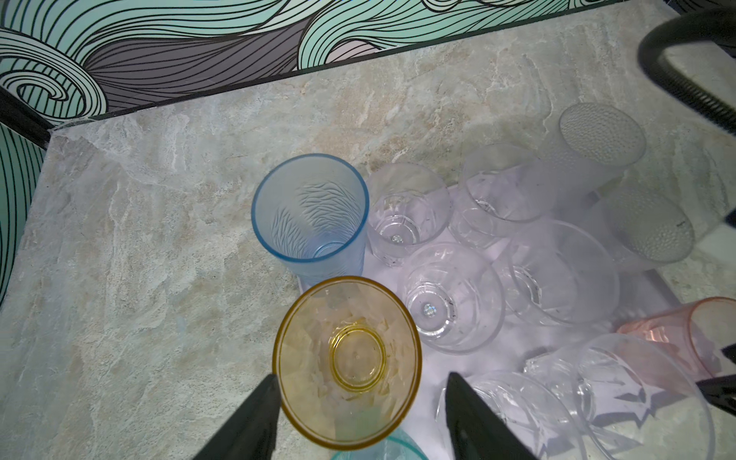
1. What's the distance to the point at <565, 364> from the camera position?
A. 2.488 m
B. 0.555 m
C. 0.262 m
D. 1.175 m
C.
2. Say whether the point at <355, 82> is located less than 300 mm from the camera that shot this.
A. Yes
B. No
B.
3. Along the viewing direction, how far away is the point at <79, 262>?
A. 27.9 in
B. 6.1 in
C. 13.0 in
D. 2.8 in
C.
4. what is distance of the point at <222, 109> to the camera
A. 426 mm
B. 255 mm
A.
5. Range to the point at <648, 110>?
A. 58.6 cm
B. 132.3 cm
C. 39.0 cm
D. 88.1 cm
C.
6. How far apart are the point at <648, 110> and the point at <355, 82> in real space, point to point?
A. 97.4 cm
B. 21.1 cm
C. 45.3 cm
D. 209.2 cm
C.
